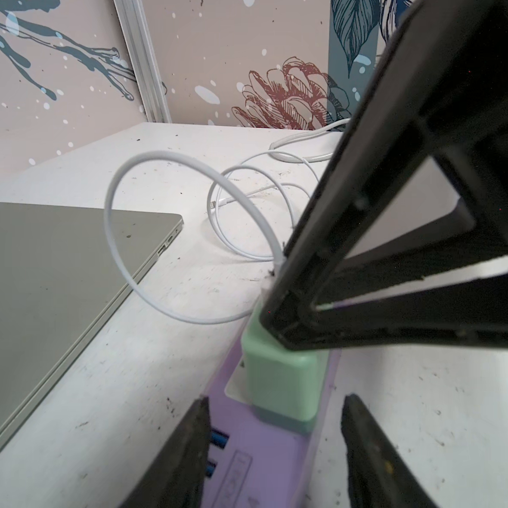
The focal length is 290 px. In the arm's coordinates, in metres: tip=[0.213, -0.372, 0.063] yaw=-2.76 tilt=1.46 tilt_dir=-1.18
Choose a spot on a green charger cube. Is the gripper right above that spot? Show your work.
Green charger cube: pixel (286, 376)
Where the gripper would land: (277, 446)
Error right in the image ≈ 0.006 m
Error up in the image ≈ 0.003 m
Image right, in the arm's axes = (cos(yaw), sin(yaw)) = (cos(-2.76), sin(-2.76)) = (-0.928, -0.372)
Image up, in the arm's axes = (-sin(yaw), cos(yaw)) = (0.372, -0.928)
Move = error right × image right + error up × image up = 0.006 × (-0.928, -0.372) + 0.003 × (0.372, -0.928) = (-0.004, -0.005) m
New position = tip + move = (0.213, -0.372) + (-0.004, -0.005) = (0.209, -0.377) m
Length of the move = √((-0.004)² + (-0.005)²) = 0.006 m
Lined up (within 0.02 m)? 0.006 < 0.02, so yes
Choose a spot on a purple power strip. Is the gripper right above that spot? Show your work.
Purple power strip: pixel (261, 476)
Where the gripper would land: (277, 446)
Error right in the image ≈ -0.007 m
Error up in the image ≈ -0.009 m
Image right, in the arm's axes = (cos(yaw), sin(yaw)) = (cos(-2.76), sin(-2.76)) = (-0.928, -0.372)
Image up, in the arm's axes = (-sin(yaw), cos(yaw)) = (0.372, -0.928)
Move = error right × image right + error up × image up = -0.007 × (-0.928, -0.372) + (-0.009) × (0.372, -0.928) = (0.003, 0.011) m
New position = tip + move = (0.213, -0.372) + (0.003, 0.011) = (0.216, -0.361) m
Length of the move = √(0.003² + 0.011²) = 0.011 m
Lined up (within 0.02 m)? 0.011 < 0.02, so yes
